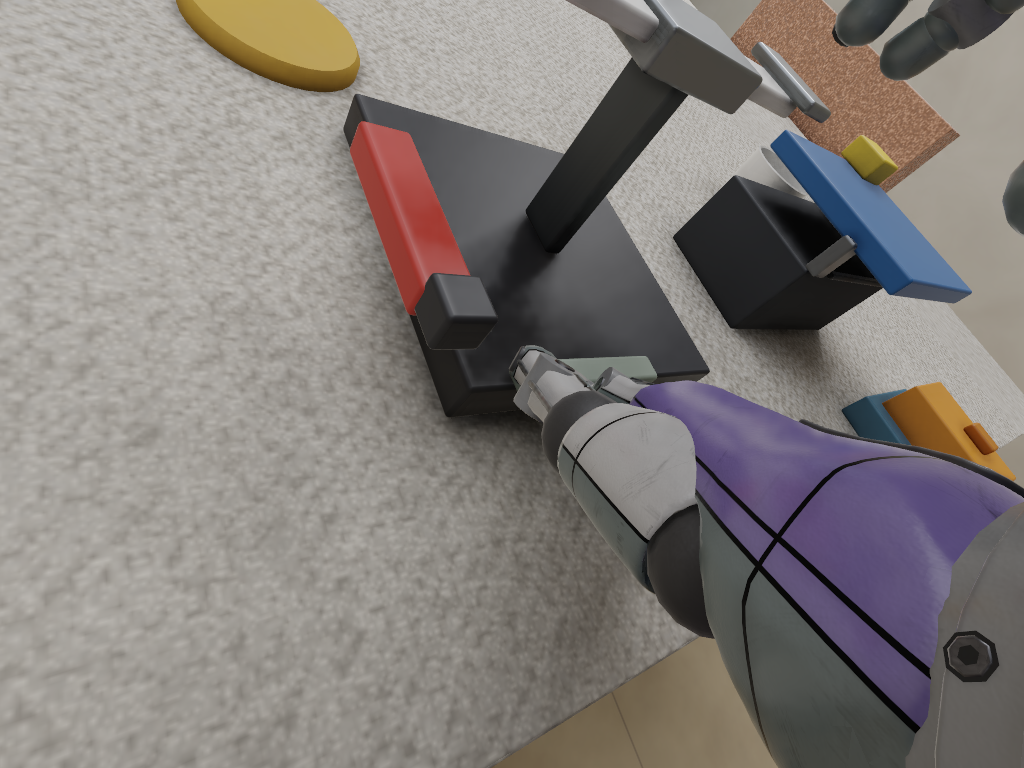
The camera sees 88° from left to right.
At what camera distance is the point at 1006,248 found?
79.26 inches

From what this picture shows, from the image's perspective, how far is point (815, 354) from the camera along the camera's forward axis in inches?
17.29

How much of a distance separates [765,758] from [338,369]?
1.329 m

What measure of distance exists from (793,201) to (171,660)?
0.468 metres

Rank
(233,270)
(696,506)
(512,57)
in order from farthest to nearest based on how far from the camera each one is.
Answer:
(512,57), (233,270), (696,506)

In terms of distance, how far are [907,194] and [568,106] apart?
2.497 meters

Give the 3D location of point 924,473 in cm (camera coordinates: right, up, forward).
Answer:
(4.9, -1.1, 6.2)

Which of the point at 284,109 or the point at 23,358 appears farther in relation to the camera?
the point at 284,109

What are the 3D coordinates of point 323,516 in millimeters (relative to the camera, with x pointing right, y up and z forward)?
(-58, -41, 163)

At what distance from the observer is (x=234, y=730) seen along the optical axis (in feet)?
0.411

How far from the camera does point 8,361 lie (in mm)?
142

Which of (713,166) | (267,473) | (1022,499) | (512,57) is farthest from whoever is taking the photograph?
(713,166)

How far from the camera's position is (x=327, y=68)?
0.275m

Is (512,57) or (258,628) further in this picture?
(512,57)

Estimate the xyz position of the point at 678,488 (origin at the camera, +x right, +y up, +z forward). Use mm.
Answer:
(28, -18, 88)

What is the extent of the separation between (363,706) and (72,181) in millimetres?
194

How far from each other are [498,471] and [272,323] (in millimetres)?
100

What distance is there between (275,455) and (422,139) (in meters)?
0.178

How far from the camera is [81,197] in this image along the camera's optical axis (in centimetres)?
17.7

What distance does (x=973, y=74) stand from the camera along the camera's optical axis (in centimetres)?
205.8

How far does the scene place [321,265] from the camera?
216mm

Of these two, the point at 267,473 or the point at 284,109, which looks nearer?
the point at 267,473

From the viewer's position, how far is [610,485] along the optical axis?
0.098 metres
